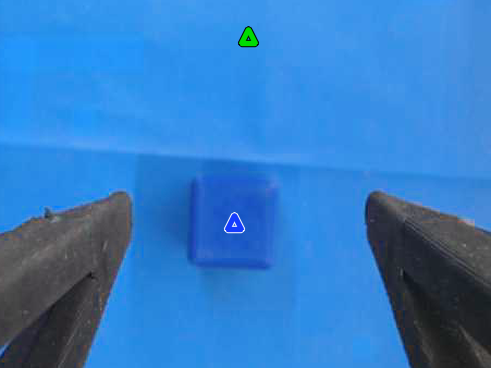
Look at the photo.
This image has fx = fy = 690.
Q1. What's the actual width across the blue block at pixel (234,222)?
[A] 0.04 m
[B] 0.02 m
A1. A

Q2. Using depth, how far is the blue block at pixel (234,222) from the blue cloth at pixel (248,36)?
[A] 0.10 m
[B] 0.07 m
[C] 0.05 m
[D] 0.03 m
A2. A

